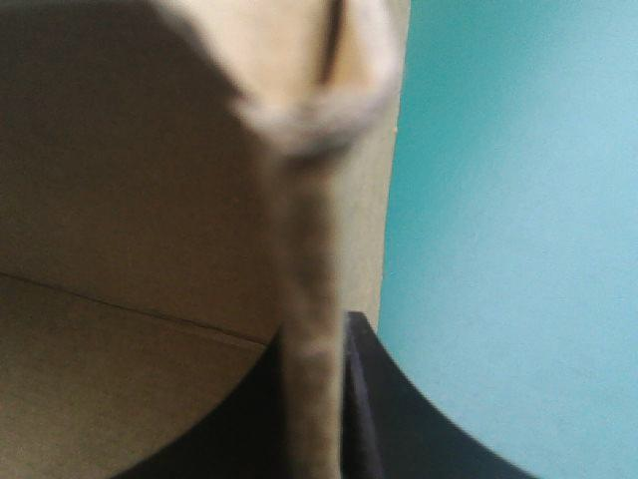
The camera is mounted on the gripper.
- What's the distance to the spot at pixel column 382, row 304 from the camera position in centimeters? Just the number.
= 23
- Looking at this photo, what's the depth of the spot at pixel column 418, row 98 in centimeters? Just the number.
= 31
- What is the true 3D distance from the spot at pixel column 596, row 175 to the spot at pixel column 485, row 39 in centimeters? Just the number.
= 12
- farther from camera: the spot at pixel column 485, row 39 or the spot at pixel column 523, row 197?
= spot at pixel column 485, row 39
